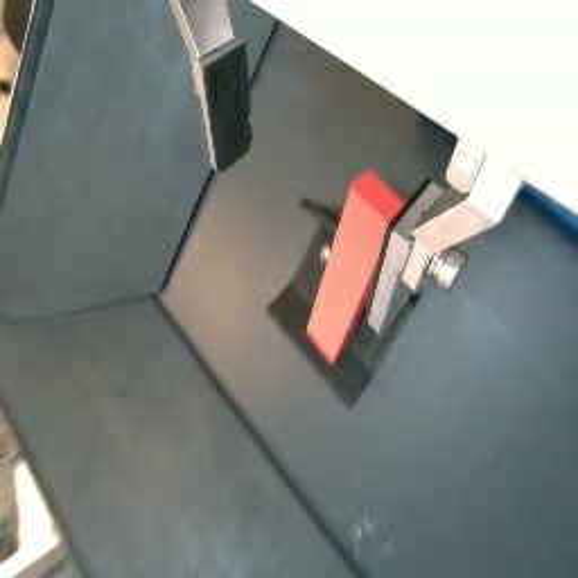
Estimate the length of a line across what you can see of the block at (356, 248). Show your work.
True size: about 15.6 cm
Edge pixels: (318, 351), (381, 182)
Size in pixels = sqrt((381 - 318)^2 + (351 - 182)^2) = 180 px
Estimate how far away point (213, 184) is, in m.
0.458
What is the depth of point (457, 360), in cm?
33.9
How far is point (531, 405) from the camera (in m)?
0.313
